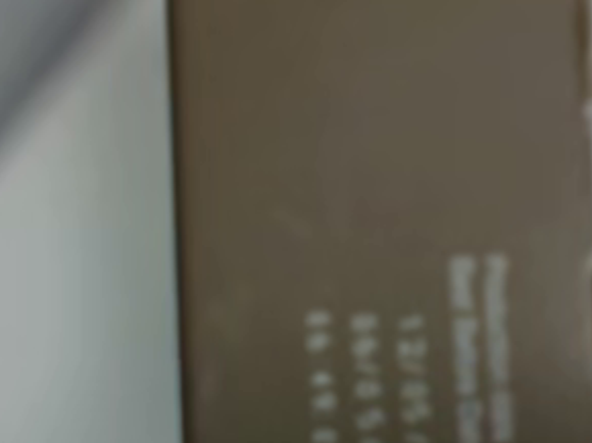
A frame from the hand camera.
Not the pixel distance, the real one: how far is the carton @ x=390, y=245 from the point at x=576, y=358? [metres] Around 0.016 metres
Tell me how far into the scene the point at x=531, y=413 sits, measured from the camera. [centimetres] Around 8.9 centimetres
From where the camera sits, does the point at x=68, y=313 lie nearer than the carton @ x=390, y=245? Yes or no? No
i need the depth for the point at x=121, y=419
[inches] Around 8.3 inches
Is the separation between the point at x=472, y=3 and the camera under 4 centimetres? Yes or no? No
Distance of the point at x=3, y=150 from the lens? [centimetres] Around 23.0 centimetres
